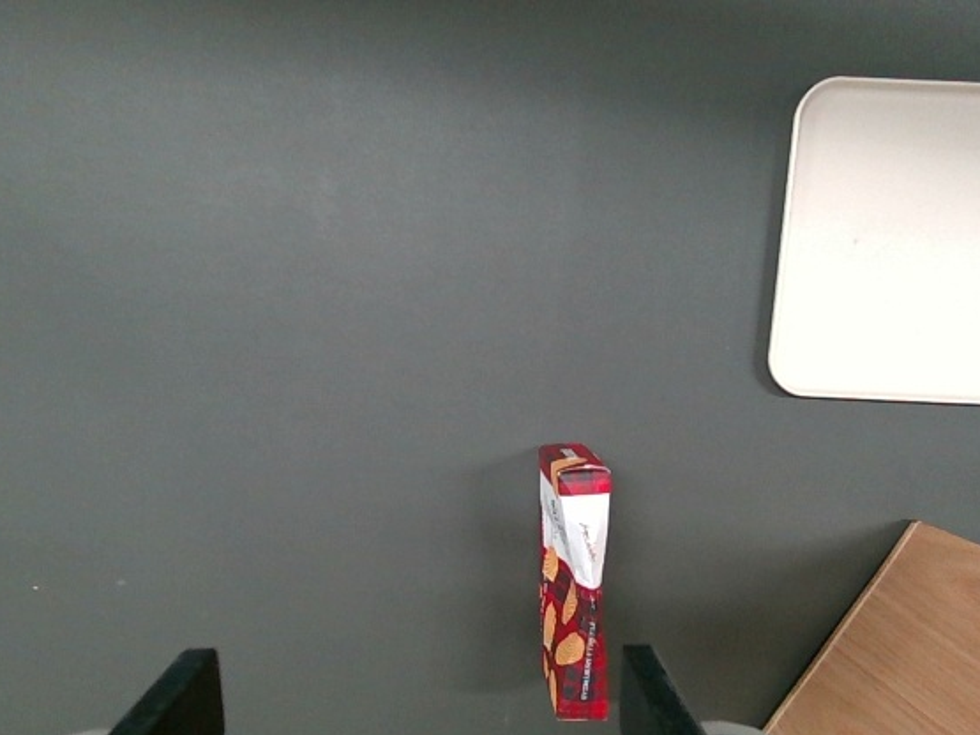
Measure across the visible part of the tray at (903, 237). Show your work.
Physical size ~ 26.8 cm
Edges: (895, 402), (909, 81)
Apparent size = sqrt((909 - 895)**2 + (402 - 81)**2) = 321 px
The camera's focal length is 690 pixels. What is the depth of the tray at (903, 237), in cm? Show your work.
Depth = focal length * physical size / apparent size = 690 * 26.8 / 321 = 57.6 cm
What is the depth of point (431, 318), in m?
0.603
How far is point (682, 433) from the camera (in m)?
0.616
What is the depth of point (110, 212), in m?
0.592
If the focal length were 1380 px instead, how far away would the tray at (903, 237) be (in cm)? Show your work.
Depth = focal length * physical size / apparent size = 1380 * 26.8 / 321 = 115.2 cm
